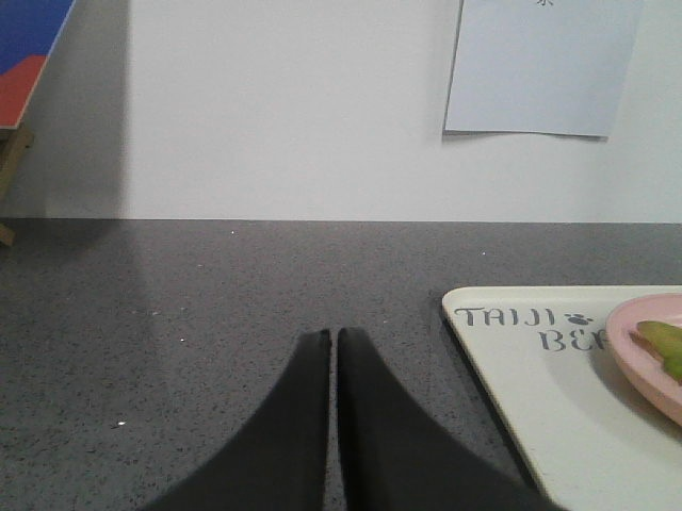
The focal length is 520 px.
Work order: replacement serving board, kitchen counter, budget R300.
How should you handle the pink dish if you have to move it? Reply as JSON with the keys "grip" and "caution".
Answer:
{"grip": "pinch the rim gently from the side", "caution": "keep it level so that what's in it doesn't slide out"}
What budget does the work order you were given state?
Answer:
R300
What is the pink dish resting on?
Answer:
The pink dish is resting on the cream board with lettering on it.
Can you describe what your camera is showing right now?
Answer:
A speckled dark countertop against a white wall, with a cream board holding a pink dish on the right, part of a blue and red object on the left, and a white sheet on the wall.
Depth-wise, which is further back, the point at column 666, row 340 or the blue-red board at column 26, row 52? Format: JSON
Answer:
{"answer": "blue-red board"}
